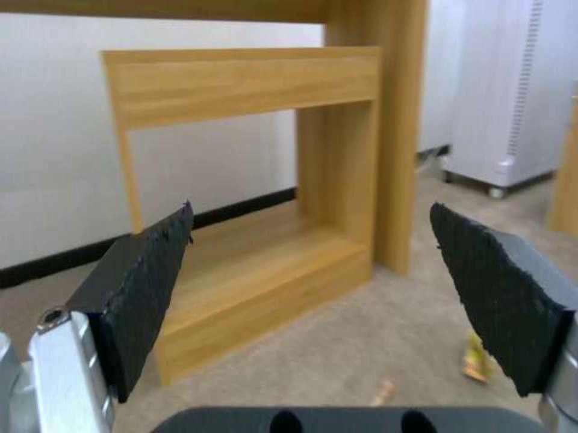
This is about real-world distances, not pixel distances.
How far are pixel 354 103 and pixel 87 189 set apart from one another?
0.843m

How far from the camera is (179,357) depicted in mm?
575

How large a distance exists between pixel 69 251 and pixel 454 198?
1467 millimetres

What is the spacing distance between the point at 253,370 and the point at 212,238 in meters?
0.355

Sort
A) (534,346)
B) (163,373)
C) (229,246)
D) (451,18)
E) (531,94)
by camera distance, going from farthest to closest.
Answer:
(451,18)
(531,94)
(229,246)
(163,373)
(534,346)

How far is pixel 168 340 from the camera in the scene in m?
0.556

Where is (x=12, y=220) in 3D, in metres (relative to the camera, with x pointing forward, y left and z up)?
(0.849, 0.815, -0.011)

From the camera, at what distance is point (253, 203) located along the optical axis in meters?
1.214

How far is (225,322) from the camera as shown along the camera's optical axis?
60.7cm

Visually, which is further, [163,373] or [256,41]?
[256,41]

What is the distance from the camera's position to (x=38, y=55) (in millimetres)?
797

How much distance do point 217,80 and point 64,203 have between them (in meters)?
0.737

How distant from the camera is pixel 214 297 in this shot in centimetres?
63.6

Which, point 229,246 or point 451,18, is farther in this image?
point 451,18

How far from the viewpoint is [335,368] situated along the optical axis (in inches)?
23.28

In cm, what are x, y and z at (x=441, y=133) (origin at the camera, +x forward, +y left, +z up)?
(173.8, -90.5, 36.8)

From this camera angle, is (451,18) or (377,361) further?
(451,18)

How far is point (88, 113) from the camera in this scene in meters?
0.882

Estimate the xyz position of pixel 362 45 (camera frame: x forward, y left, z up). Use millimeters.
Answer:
(772, -194, 340)

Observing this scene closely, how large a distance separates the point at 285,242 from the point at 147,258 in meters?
0.739

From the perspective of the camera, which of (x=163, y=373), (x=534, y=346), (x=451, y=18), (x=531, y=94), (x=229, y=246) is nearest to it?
(x=534, y=346)

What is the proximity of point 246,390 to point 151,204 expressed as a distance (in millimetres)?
681

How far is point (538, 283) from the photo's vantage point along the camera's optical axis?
74 mm
